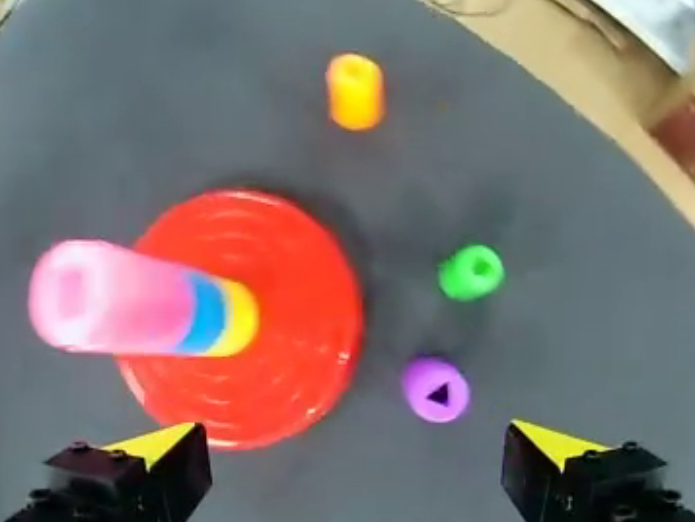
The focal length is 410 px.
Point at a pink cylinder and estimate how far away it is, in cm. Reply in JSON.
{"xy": [102, 298], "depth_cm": 10.7}
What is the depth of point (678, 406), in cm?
25.8
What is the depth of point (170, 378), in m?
0.24
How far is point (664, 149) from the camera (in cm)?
105.7
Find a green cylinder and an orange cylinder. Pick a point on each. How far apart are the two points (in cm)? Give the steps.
Green cylinder: pixel (474, 273), depth ~ 23.4 cm
Orange cylinder: pixel (357, 82), depth ~ 23.5 cm
Offset across the image ~ 13.8 cm
Depth offset = 23.5 - 23.4 = 0.1 cm
Total distance = sqrt(offset across the image**2 + depth offset**2) = sqrt(13.8**2 + 0.1**2) = 13.8 cm
